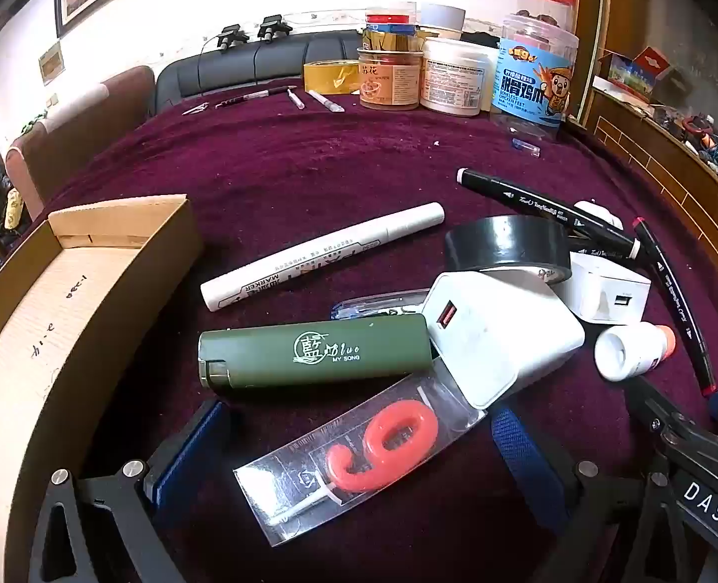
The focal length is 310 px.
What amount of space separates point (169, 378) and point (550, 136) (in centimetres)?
44.3

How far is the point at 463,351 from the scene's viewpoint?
9.7cm

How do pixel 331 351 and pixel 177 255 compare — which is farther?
pixel 177 255

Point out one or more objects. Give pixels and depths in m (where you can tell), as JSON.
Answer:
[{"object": "red number candle", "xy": [372, 452], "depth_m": 0.088}, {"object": "open cardboard box", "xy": [43, 316]}, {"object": "tape roll", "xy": [467, 250], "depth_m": 0.108}, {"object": "white charger", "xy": [502, 334], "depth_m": 0.088}, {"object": "white marker", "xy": [322, 255], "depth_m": 0.150}, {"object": "green case", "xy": [315, 352], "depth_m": 0.093}]

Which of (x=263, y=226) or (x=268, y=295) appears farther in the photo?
(x=263, y=226)

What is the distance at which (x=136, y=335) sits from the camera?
121 mm

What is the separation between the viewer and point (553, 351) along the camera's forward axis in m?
0.093

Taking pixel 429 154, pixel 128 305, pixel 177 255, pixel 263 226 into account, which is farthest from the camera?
pixel 429 154

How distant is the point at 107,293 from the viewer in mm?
97

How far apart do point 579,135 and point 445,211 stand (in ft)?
1.024

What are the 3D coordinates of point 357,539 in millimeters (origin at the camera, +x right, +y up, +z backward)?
(0, -82, -77)

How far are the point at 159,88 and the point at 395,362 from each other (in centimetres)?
171.8

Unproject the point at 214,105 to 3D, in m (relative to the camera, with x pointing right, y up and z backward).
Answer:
(-0.242, 0.320, -0.408)

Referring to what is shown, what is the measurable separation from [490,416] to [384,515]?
2.15 inches

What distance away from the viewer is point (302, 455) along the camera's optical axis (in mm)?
92

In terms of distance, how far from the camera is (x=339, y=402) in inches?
4.36

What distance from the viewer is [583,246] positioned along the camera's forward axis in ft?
0.504

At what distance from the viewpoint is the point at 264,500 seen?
8.2 cm
